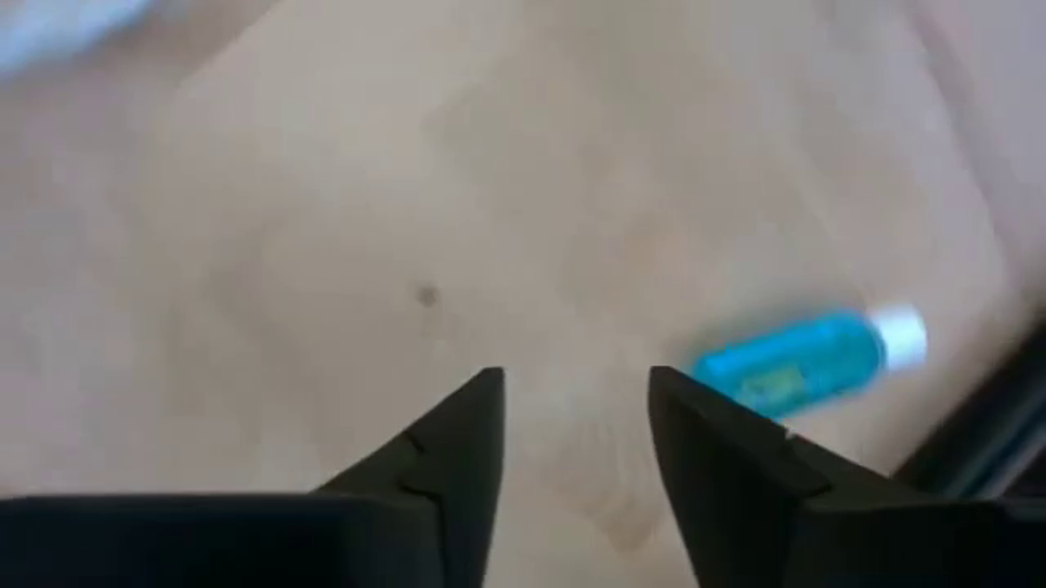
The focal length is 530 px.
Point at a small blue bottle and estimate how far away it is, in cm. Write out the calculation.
Pixel: (811, 361)
Edge pixels: (798, 322), (825, 399)
Size in pixels = √((825 − 798)² + (399 − 322)²) = 82 px
Physical size ≈ 3.4 cm
Depth = focal length × physical size ÷ size in pixels = 530 × 3.4 ÷ 82 = 22.0 cm
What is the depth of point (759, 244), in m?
0.204
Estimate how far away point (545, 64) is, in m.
0.170
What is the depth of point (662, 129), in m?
0.185
